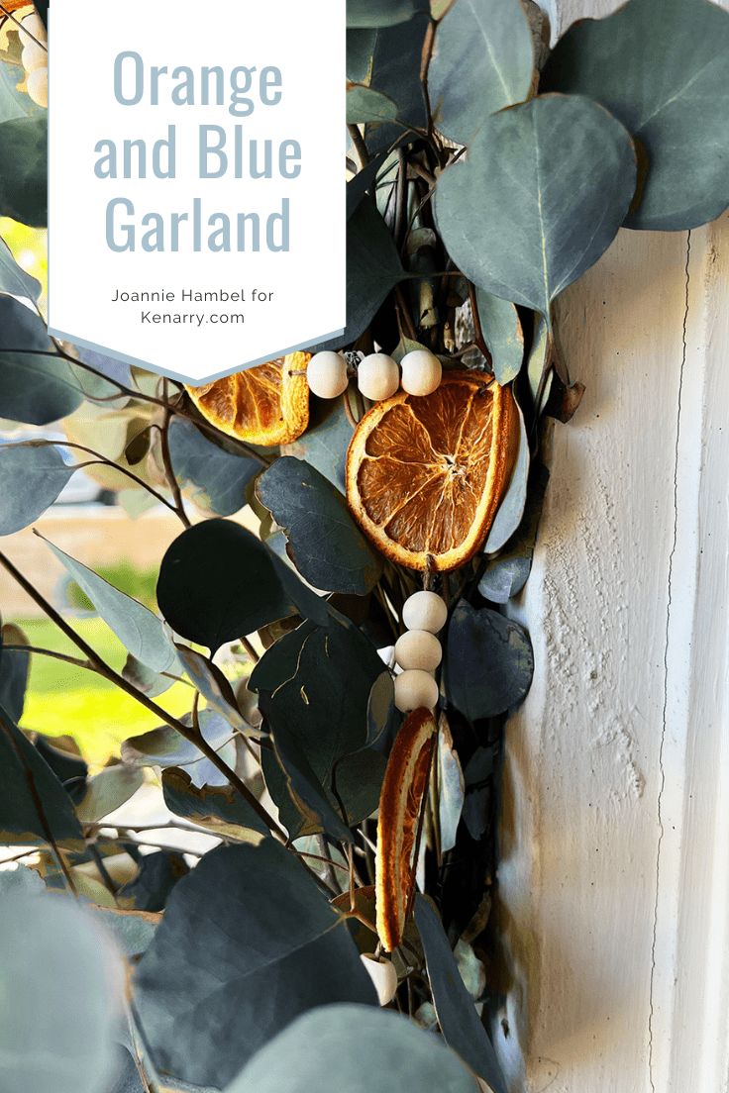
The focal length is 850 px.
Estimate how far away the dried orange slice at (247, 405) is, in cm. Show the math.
Endpoints: (186, 391), (310, 391)
True size ≈ 4.8 cm
Size in the image = 310 - 186 = 124 px
Distance = focal length × true size / size in the image = 850 × 4.8 / 124 = 32.9 cm
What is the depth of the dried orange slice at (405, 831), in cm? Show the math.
Endpoints: (416, 709), (380, 947)
True size ≈ 8.3 cm
Size in the image = √((416 - 380)² + (947 - 709)²) = 241 px
Distance = focal length × true size / size in the image = 850 × 8.3 / 241 = 29.3 cm
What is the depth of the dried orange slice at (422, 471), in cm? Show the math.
Endpoints: (445, 372), (444, 572)
True size ≈ 7.6 cm
Size in the image = √((445 - 444)² + (572 - 372)²) = 200 px
Distance = focal length × true size / size in the image = 850 × 7.6 / 200 = 32.3 cm
